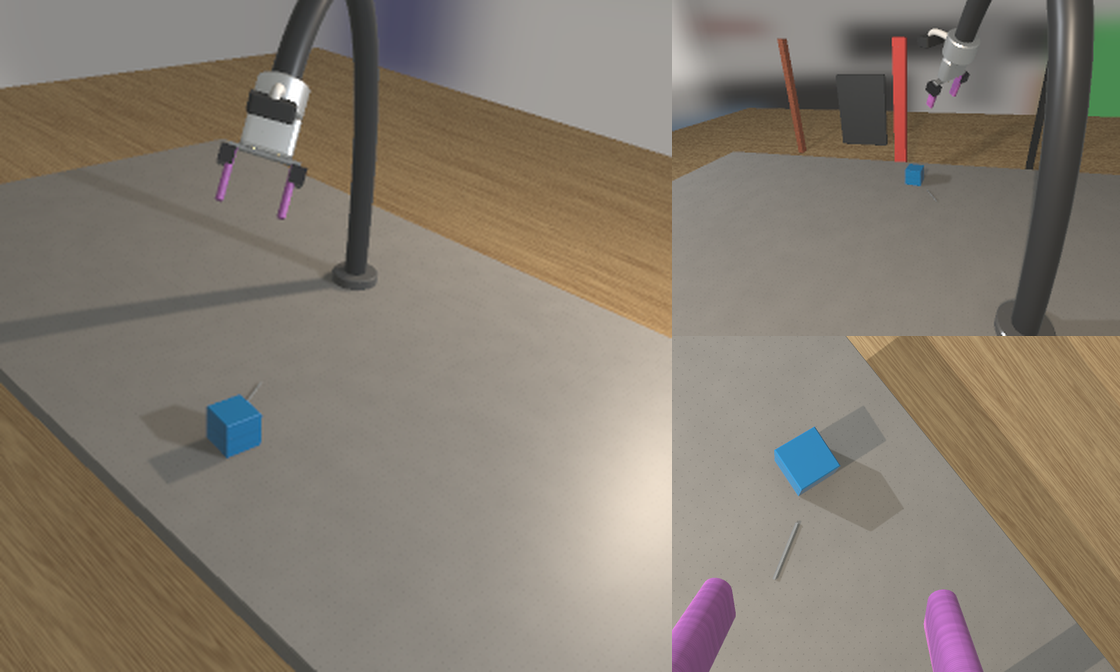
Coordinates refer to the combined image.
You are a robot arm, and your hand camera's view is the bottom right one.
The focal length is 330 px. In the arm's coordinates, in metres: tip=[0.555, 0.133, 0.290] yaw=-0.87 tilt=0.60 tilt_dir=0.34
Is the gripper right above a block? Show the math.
Block: pixel (806, 460)
Spot straight below the gripper: (793, 558)
Gap right in the image ≈ 0.004 m
Gap up in the image ≈ 0.115 m
Image right, in the arm's axes = (cos(yaw), sin(yaw)) = (cos(-0.87), sin(-0.87)) = (0.645, -0.764)
Image up, in the arm's axes = (-sin(yaw), cos(yaw)) = (0.764, 0.645)
Move = gap right × image right + gap up × image up = 0.004 × (0.645, -0.764) + 0.115 × (0.764, 0.645) = (0.090, 0.071) m
Goal = tip + move = (0.555, 0.133) + (0.090, 0.071) = (0.645, 0.204) m
Length of the move = √(0.090² + 0.071²) = 0.115 m
Lined up (within 0.02 m)? 0.115 ≥ 0.02, so no
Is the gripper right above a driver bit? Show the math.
Driver bit: pixel (785, 551)
Spot straight below the gripper: (793, 558)
Gap right in the image ≈ -0.010 m
Gap up in the image ≈ 0.008 m
Image right, in the arm's axes = (cos(yaw), sin(yaw)) = (cos(-0.87), sin(-0.87)) = (0.645, -0.764)
Image up, in the arm's axes = (-sin(yaw), cos(yaw)) = (0.764, 0.645)
Move = gap right × image right + gap up × image up = -0.010 × (0.645, -0.764) + 0.008 × (0.764, 0.645) = (0.000, 0.013) m
Goal = tip + move = (0.555, 0.133) + (0.000, 0.013) = (0.555, 0.146) m
Length of the move = √(0.000² + 0.013²) = 0.013 m
Lined up (within 0.02 m)? 0.013 < 0.02, so yes
